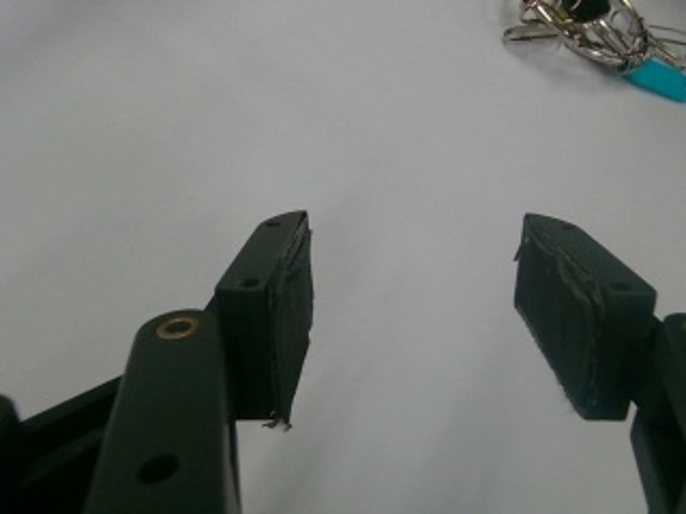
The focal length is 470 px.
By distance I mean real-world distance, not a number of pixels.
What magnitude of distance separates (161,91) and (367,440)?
0.530 feet

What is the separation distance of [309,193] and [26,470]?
14.2 cm

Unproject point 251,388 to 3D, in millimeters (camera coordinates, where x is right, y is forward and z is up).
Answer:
(-15, 82, -23)

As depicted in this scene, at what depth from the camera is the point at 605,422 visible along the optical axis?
17.7 centimetres

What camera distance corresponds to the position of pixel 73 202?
0.179 metres

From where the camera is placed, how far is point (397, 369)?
0.569 feet

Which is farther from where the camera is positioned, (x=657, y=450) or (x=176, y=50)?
(x=176, y=50)

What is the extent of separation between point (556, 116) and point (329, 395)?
176 mm

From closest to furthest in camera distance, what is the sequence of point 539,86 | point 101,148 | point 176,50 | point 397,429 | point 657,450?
point 657,450 < point 397,429 < point 101,148 < point 176,50 < point 539,86

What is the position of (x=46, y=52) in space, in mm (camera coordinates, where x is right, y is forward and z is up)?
(-119, 199, 83)

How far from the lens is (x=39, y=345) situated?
16.1cm

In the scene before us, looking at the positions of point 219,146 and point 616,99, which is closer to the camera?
point 219,146

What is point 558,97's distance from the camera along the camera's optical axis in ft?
0.760

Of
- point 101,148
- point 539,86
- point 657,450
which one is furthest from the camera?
point 539,86

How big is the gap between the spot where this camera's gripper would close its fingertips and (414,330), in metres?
0.081

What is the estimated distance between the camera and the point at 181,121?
19.6 cm

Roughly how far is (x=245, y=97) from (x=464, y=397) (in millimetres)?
154

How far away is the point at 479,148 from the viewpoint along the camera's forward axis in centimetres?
21.3

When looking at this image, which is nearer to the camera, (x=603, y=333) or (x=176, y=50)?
(x=603, y=333)

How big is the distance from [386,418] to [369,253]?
0.063 meters

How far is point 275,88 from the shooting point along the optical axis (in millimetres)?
208

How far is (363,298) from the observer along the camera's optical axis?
0.594 feet

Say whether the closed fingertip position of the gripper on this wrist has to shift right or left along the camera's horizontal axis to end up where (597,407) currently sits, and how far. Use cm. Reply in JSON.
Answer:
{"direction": "right", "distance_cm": 3.1}

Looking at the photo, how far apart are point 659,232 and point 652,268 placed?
21mm

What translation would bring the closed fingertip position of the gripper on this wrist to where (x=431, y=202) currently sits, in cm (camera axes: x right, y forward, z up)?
(2.4, 9.3, 1.9)

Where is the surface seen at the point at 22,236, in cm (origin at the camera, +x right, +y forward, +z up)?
(-11.1, 17.2, 0.7)

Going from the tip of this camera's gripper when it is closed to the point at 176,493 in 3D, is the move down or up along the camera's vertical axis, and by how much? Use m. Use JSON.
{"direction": "down", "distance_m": 0.029}
